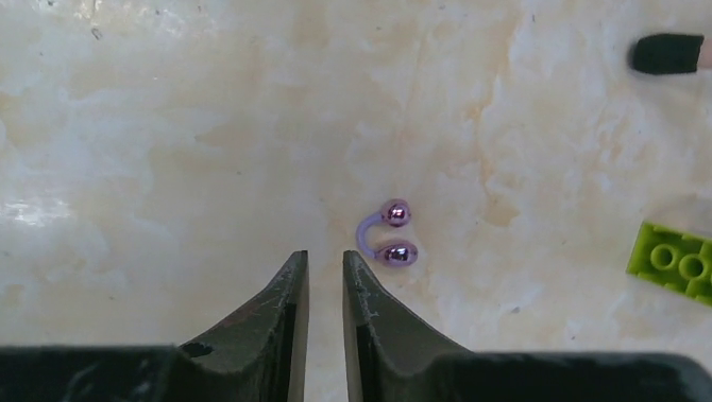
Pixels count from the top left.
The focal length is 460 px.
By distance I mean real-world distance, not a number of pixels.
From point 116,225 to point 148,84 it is 0.055 meters.
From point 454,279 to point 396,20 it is 0.124 meters.
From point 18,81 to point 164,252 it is 0.078 meters.
